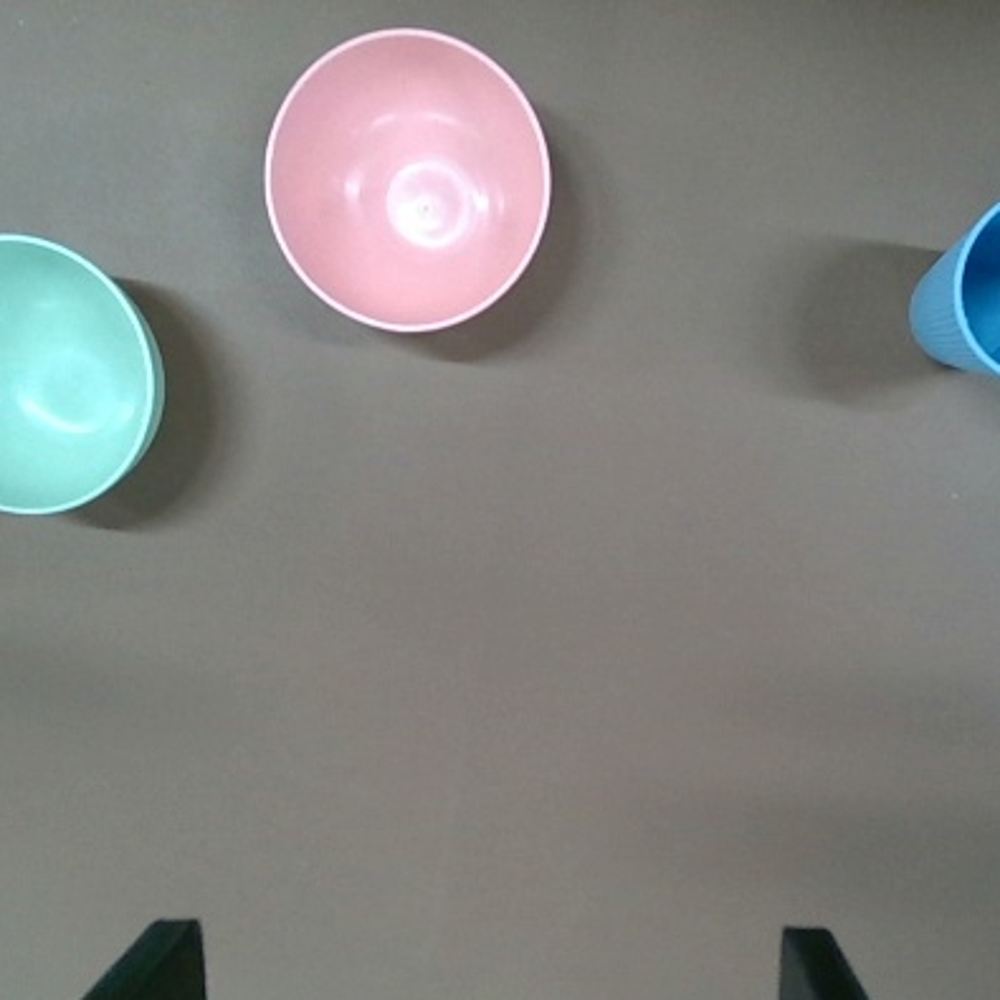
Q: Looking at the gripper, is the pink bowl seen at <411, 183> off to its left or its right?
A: left
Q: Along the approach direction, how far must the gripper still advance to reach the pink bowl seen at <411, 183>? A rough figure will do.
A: ~36 centimeters
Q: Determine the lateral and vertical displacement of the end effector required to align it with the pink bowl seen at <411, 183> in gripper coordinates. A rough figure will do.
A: left 6 centimeters, up 23 centimeters
